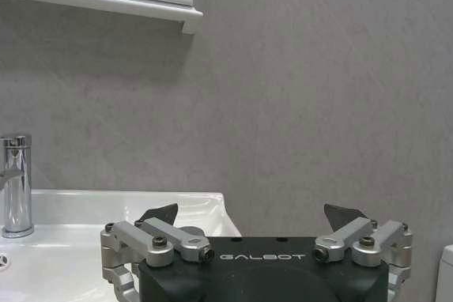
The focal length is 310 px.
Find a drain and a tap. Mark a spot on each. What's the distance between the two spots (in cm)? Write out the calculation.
Drain: at (0, 262), depth ≈ 52.8 cm
Tap: at (14, 179), depth ≈ 55.8 cm
Gap across the image ≈ 13.9 cm
Depth gap = 55.8 - 52.8 = 3.0 cm
Distance = √(gap across the image² + depth gap²) = √(13.9² + 3.0²) = 14.2 cm
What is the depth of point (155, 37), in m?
0.69
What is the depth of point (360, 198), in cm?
85.0
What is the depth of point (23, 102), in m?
0.63
